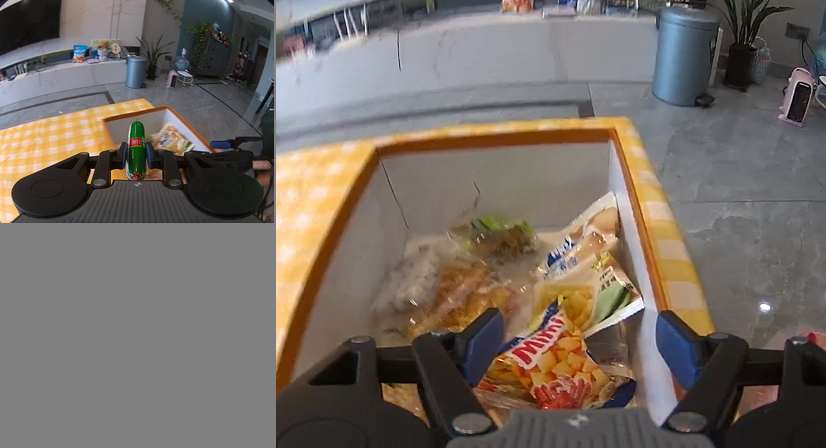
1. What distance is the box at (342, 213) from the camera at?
24.0 cm.
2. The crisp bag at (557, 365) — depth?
20.6 cm.
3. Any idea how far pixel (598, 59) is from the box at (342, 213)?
146.6 cm.
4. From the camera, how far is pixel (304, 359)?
17.0 cm.
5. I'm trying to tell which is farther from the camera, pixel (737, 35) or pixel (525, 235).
Pixel (737, 35).
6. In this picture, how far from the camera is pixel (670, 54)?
128.6 cm.
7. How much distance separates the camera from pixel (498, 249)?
30.3 cm.
